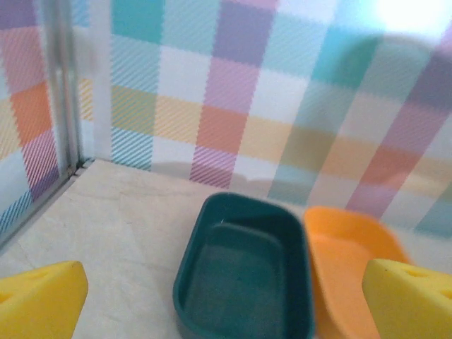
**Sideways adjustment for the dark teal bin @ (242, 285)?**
Roughly 3.0 centimeters right for the dark teal bin @ (242, 285).

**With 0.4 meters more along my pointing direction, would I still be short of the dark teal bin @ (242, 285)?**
No

